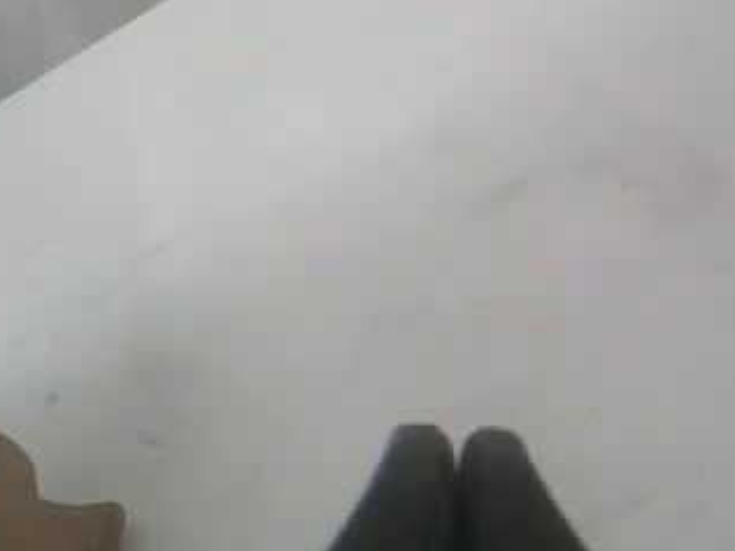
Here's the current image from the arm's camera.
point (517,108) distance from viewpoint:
44 cm
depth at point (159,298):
48 cm
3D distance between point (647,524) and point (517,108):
20 cm
